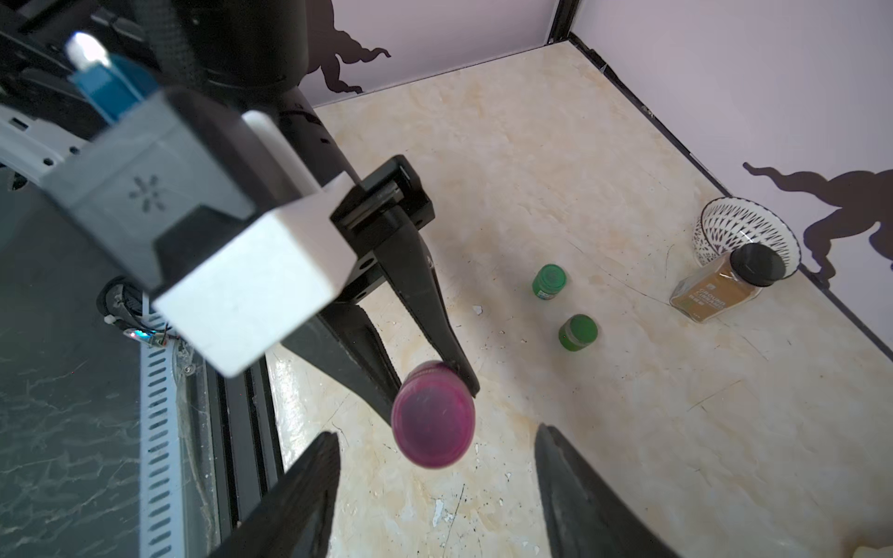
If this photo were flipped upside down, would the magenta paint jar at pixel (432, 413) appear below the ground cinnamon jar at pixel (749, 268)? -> No.
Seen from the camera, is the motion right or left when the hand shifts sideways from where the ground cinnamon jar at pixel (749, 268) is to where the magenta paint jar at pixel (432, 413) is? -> Left.
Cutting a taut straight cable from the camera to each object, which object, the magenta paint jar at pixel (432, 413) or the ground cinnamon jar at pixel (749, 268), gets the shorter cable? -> The magenta paint jar.
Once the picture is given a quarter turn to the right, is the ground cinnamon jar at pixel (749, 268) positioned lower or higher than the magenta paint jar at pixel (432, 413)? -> Lower.
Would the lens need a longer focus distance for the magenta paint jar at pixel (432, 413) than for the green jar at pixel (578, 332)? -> No.
